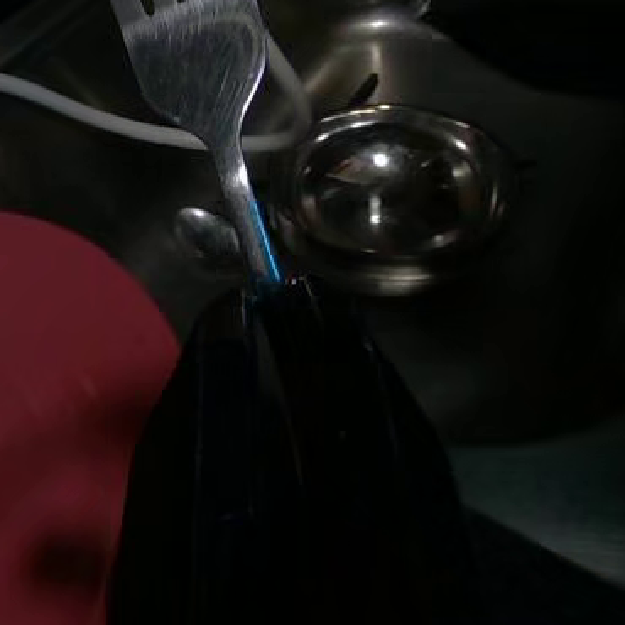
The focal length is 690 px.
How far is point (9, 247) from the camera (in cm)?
21.9
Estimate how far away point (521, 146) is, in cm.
53.9
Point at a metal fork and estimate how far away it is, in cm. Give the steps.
Pixel: (195, 49)
Opposite edges: (132, 65), (260, 21)
Size in the image = √((260 - 132)² + (65 - 21)²) = 135 px
True size ≈ 2.3 cm
Depth = focal length · true size / size in the image = 690 · 2.3 / 135 = 11.8 cm
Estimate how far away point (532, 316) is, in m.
0.429
